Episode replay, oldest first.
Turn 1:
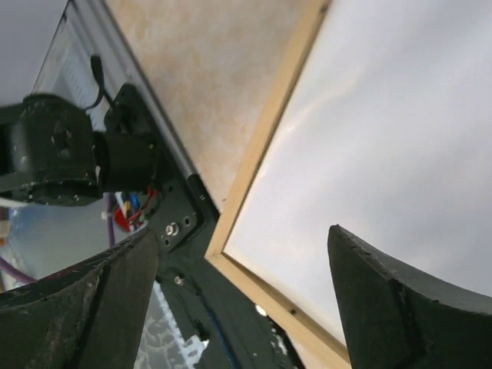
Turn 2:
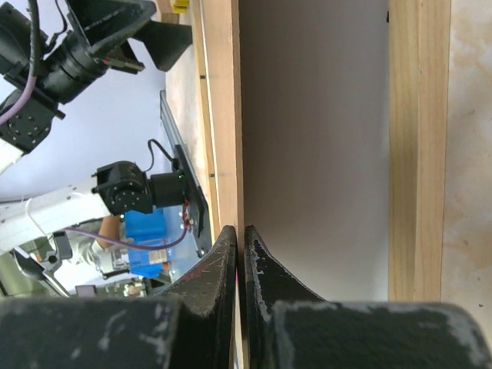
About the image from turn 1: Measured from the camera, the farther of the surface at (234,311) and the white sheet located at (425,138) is the surface at (234,311).
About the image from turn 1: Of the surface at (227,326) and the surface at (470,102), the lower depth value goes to the surface at (470,102).
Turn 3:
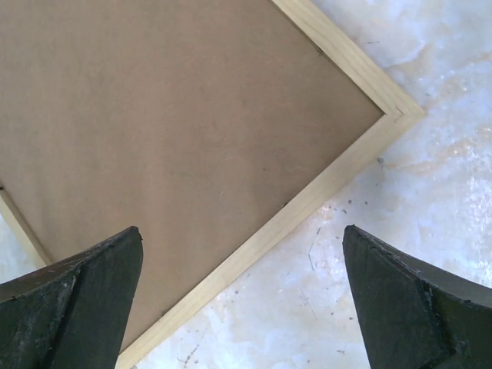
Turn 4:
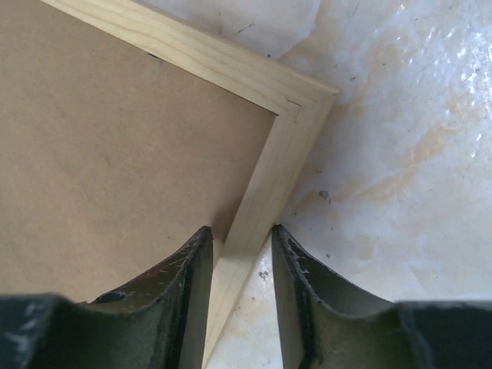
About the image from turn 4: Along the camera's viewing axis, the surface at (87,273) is 20 cm out.
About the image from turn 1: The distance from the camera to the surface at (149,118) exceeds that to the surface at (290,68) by 12 cm.
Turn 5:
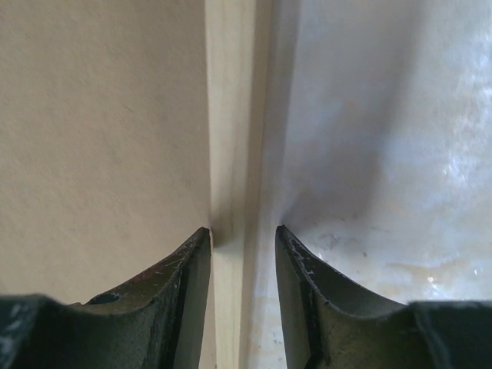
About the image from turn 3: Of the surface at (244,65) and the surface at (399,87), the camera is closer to the surface at (399,87).
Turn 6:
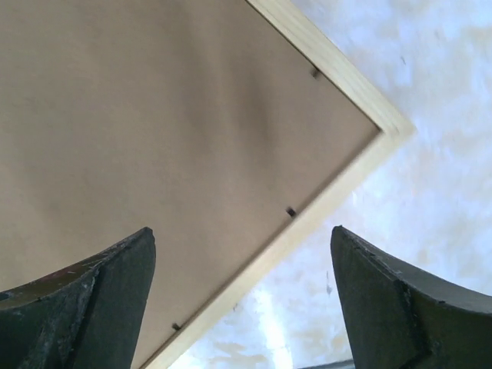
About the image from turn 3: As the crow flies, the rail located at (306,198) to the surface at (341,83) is 8 cm.
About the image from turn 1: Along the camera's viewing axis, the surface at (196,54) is 33 cm out.
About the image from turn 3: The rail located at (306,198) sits 23 cm from the camera.
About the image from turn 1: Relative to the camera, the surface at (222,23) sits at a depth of 31 cm.
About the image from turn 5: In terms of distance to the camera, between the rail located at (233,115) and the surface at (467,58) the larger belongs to the rail located at (233,115).
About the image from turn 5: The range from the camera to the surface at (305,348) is 7 cm.
